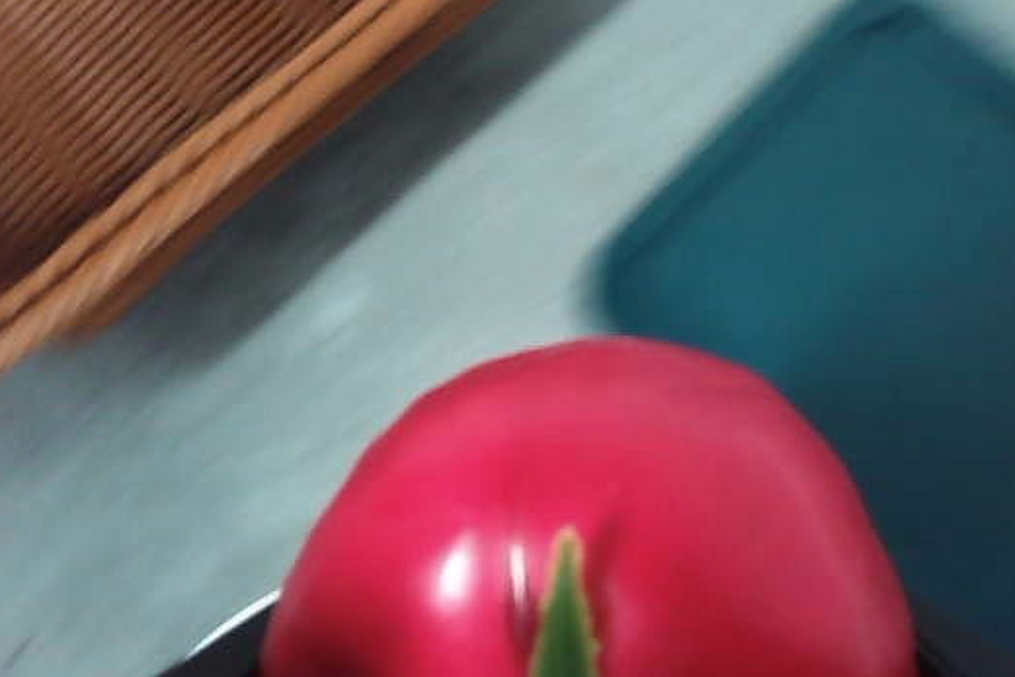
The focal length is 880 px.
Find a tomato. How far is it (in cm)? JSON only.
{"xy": [756, 660], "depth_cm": 8.1}
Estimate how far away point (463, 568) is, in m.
0.082
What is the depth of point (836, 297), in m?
0.274
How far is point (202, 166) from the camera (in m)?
0.223
